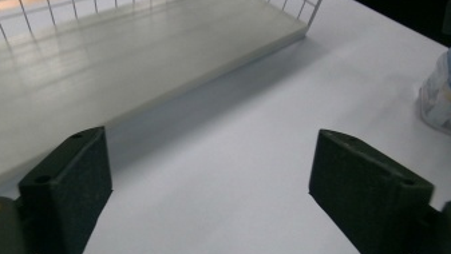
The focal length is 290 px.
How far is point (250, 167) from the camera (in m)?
0.243
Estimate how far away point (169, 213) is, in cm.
20.9
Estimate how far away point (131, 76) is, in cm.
27.2
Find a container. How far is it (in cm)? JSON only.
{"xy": [450, 94], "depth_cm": 27.2}
